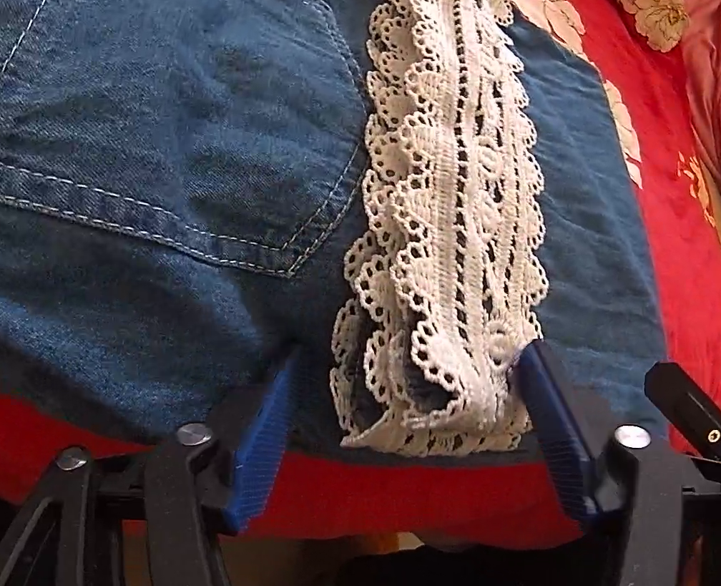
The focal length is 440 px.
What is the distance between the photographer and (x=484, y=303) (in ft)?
0.38

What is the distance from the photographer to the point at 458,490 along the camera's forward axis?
16.6 cm

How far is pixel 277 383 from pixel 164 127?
6.0cm

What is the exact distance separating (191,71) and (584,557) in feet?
1.09

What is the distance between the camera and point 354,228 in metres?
0.11

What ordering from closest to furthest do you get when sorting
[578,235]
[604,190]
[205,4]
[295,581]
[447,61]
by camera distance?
[205,4], [447,61], [578,235], [604,190], [295,581]

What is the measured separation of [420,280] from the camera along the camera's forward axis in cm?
10.5

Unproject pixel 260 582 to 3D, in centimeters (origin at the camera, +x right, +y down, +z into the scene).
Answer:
(-14.0, 37.8, 47.6)

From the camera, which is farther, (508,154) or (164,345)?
(508,154)

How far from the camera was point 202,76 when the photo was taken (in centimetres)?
8.9

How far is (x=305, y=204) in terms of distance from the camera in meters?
0.10

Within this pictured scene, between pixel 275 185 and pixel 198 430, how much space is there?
0.188ft

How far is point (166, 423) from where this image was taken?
8.2 cm

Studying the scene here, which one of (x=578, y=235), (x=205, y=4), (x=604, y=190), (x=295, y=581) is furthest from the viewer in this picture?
(x=295, y=581)

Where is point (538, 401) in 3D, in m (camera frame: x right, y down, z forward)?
(0.042, 0.027, 0.099)

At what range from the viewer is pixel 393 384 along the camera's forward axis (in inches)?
3.93

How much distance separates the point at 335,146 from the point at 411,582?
0.39m

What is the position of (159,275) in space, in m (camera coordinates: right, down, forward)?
(-0.039, -0.003, 0.080)

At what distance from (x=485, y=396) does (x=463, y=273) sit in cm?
3.2

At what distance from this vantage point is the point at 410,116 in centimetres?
11.4

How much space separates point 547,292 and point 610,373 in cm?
5.4

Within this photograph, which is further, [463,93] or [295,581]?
[295,581]

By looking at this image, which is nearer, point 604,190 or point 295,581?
point 604,190
